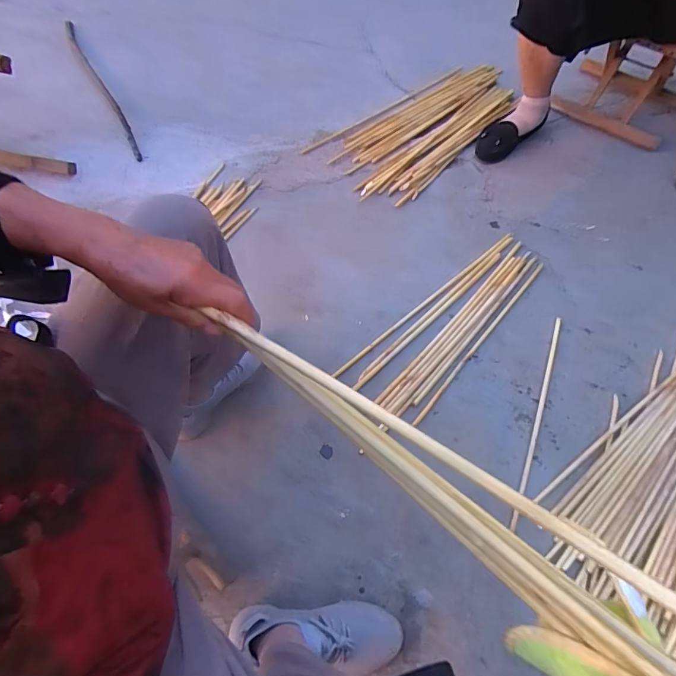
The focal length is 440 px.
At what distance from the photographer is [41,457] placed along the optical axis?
0.845 feet

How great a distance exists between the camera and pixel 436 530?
27.61 inches

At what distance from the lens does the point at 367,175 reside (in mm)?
1029

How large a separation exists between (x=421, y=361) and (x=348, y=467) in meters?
0.242

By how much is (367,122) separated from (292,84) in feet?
0.888

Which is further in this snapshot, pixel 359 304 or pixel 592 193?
pixel 592 193

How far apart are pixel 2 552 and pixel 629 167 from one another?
1.300 metres

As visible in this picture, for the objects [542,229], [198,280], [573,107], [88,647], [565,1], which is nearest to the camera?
[88,647]

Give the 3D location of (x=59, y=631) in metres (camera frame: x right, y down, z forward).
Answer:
(-0.144, 0.152, 0.225)

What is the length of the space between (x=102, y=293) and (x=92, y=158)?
76.1 cm

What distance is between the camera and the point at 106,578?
10.74 inches

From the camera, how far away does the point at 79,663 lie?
0.226m

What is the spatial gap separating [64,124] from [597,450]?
1386mm

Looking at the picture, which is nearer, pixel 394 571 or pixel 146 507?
pixel 146 507

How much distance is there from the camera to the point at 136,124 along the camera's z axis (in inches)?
43.13

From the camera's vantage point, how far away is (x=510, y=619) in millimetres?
640

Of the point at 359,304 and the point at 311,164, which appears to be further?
the point at 311,164

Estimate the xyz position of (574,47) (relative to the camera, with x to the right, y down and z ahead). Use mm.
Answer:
(461, -565, 851)

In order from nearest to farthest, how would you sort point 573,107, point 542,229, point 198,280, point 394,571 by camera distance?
point 198,280 → point 394,571 → point 542,229 → point 573,107

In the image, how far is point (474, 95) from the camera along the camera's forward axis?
45.20 inches

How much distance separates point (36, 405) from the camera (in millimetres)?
266

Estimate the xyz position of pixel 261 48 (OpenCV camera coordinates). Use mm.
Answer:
(-224, -845, 1278)

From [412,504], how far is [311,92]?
107.4 centimetres
